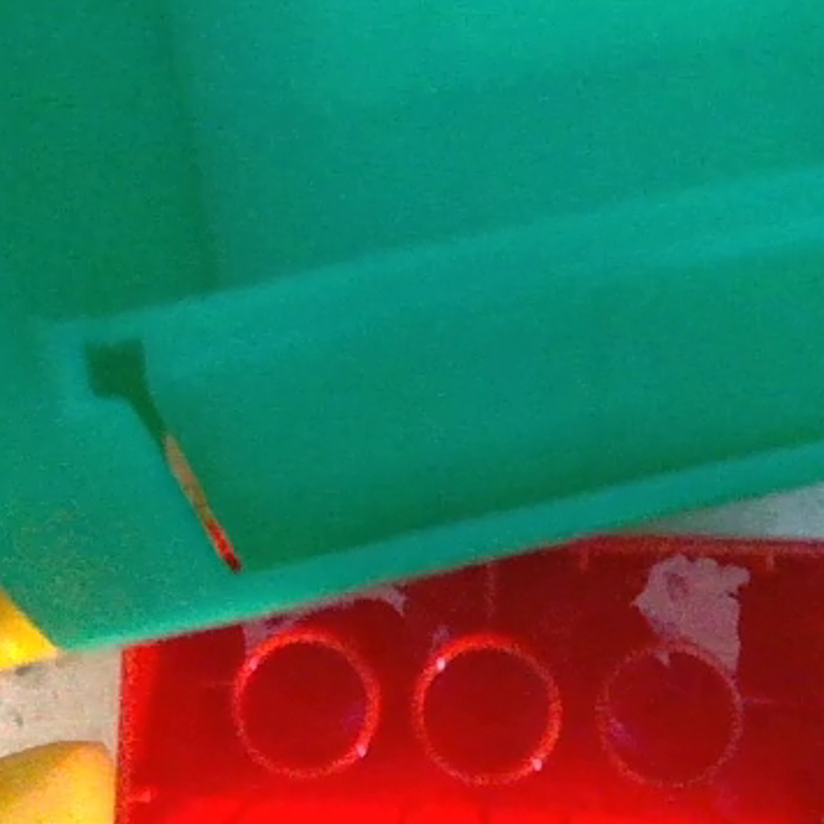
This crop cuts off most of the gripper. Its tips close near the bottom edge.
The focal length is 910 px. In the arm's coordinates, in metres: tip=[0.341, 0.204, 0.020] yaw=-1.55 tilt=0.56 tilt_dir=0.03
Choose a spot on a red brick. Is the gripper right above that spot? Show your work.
Red brick: at (482, 746)
Going straight down, the gripper lands at: (509, 790)
Offset right in the image: about -0.003 m
Offset up in the image: about 0.006 m
Image right, in the arm's axes = (cos(yaw), sin(yaw)) = (cos(-1.55), sin(-1.55)) = (0.021, -1.000)
Image up, in the arm's axes = (-sin(yaw), cos(yaw)) = (1.000, 0.021)
Move = offset right * image right + offset up * image up = -0.003 * (0.021, -1.000) + 0.006 * (1.000, 0.021) = (0.006, 0.003) m
New position = tip + move = (0.341, 0.204) + (0.006, 0.003) = (0.347, 0.207) m
Length of the move = sqrt(0.006^2 + 0.003^2) = 0.007 m
Lined up (within 0.02 m)? 0.007 < 0.02, so yes
